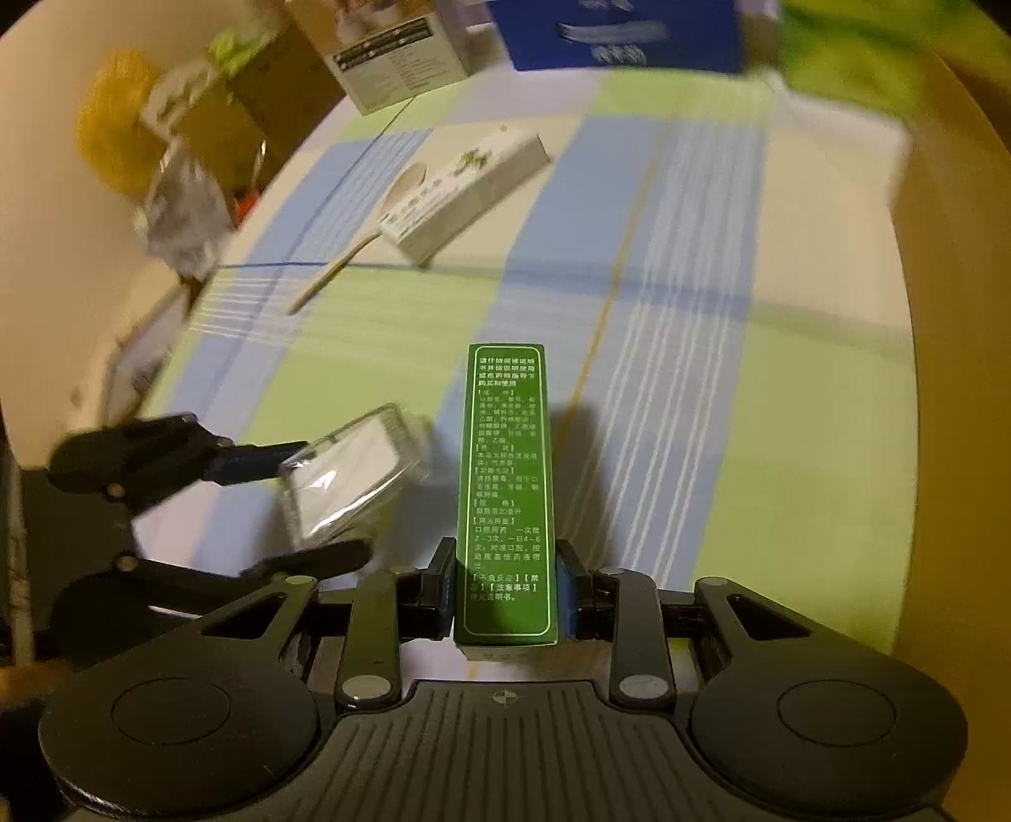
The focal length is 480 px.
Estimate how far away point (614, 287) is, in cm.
24.9
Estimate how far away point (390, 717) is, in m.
0.05
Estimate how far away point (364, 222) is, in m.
0.34
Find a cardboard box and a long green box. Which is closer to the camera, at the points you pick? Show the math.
Cardboard box: pixel (542, 32), depth: about 31.9 cm
Long green box: pixel (507, 512), depth: about 12.8 cm
Depths: 12.8 < 31.9
Answer: long green box
